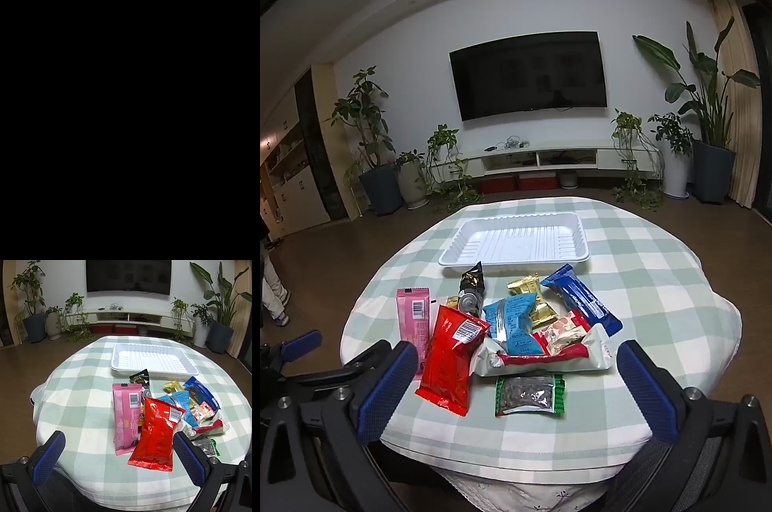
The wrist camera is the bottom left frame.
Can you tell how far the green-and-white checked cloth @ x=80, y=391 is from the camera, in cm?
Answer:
33.2 cm
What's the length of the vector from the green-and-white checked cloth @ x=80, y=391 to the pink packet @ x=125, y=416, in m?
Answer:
0.169 m
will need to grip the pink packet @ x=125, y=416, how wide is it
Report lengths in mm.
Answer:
41 mm
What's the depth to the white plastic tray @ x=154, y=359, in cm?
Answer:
46.3 cm
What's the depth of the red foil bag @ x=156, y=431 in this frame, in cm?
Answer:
20.0 cm
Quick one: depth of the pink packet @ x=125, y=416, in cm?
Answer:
21.3 cm
